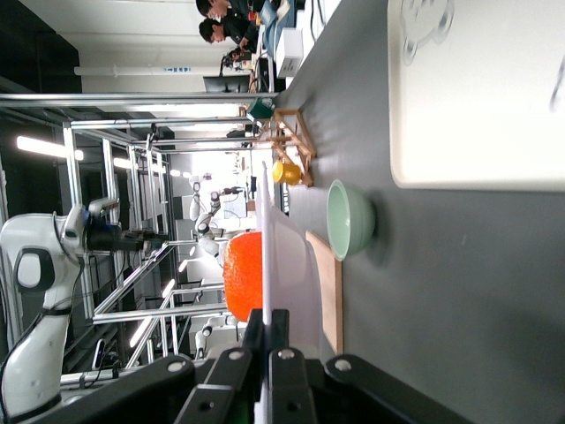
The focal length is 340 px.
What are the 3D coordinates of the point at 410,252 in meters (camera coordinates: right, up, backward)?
(0.168, -0.052, -0.456)

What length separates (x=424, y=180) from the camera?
40.4cm

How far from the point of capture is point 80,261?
31.97 inches

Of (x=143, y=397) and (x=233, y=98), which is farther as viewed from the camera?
(x=233, y=98)

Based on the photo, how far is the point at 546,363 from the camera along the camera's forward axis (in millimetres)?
258

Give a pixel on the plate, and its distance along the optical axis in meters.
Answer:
(288,255), 0.185 meters

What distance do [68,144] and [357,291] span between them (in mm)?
1945

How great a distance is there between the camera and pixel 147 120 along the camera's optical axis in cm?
203.1

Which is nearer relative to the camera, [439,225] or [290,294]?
[290,294]

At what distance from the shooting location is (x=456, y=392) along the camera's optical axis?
0.369 meters

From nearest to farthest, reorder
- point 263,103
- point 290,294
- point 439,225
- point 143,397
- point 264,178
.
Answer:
1. point 143,397
2. point 290,294
3. point 264,178
4. point 439,225
5. point 263,103

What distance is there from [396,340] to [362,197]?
22.7 centimetres

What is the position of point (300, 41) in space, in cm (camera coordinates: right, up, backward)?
(5.0, 54.9, -108.9)

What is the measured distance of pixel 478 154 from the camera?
310mm

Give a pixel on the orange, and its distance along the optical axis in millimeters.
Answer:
(243, 278), 208 millimeters

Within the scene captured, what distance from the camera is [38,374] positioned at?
809 mm

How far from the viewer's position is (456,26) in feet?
1.091

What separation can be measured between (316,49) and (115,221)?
68.0cm

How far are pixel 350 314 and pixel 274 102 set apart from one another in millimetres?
1118
